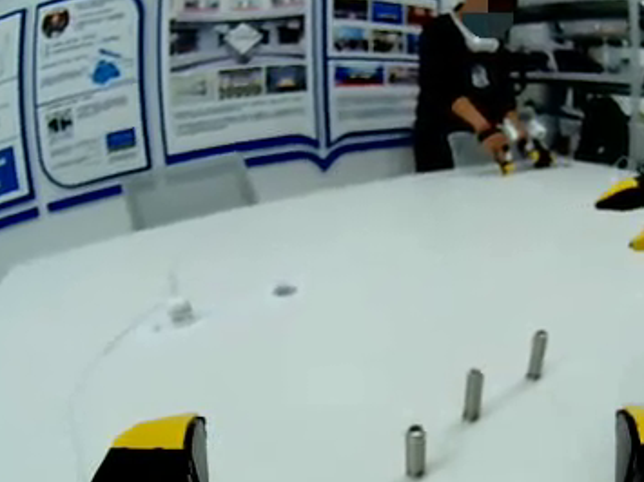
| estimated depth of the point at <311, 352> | 44.8 cm |
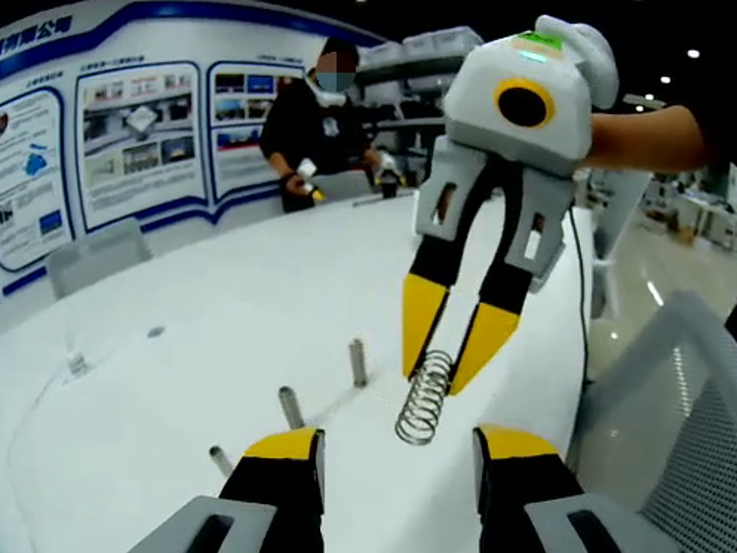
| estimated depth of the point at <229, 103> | 196.5 cm |
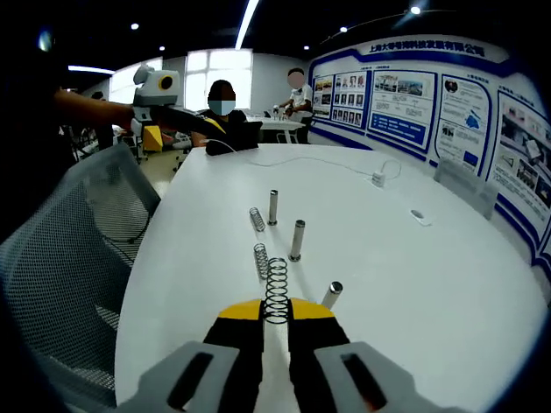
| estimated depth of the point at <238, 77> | 361.9 cm |
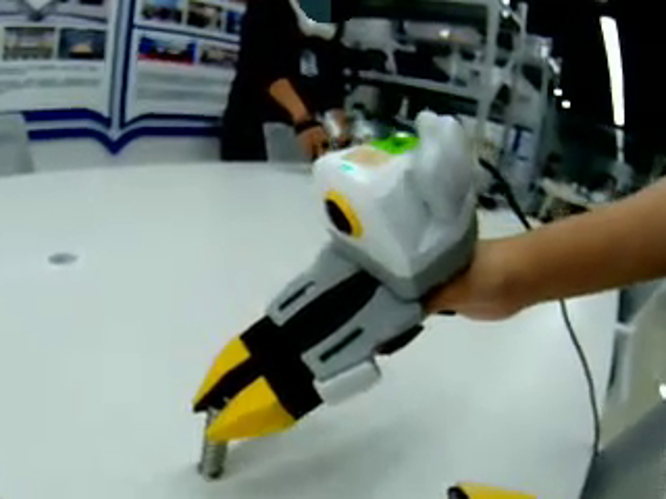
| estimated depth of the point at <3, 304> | 35.0 cm |
